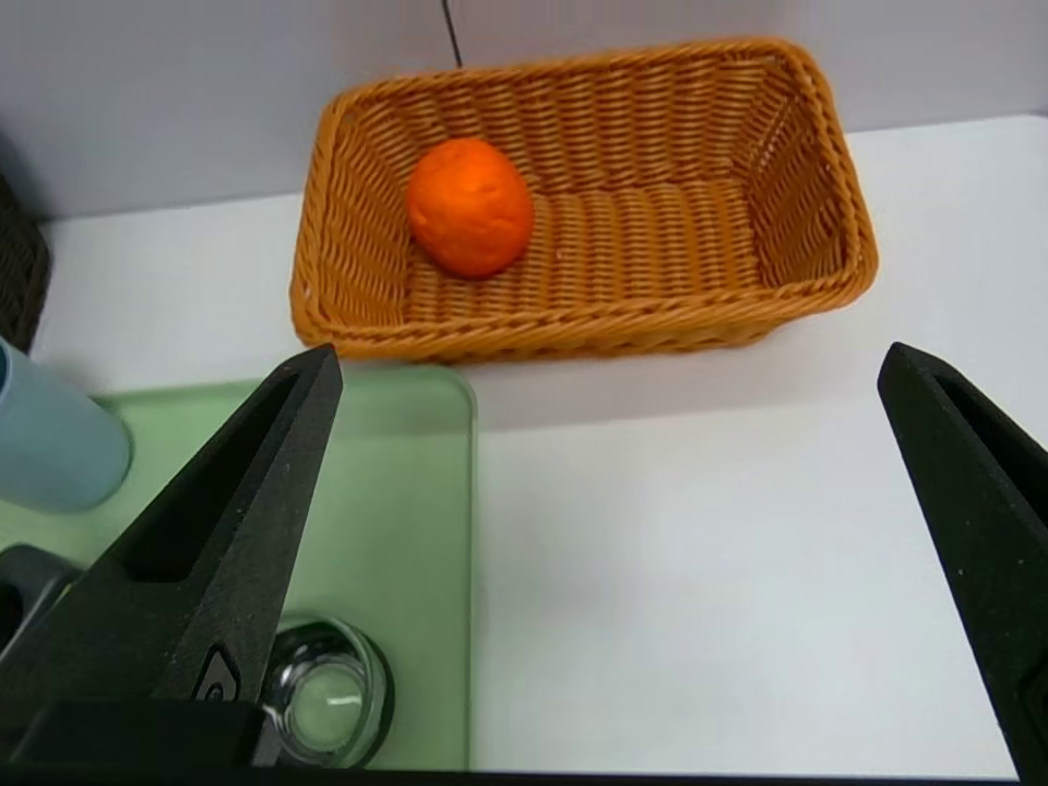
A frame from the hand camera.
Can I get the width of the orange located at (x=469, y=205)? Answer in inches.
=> about 2.7 inches
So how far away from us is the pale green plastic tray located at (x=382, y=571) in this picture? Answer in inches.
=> about 15.2 inches
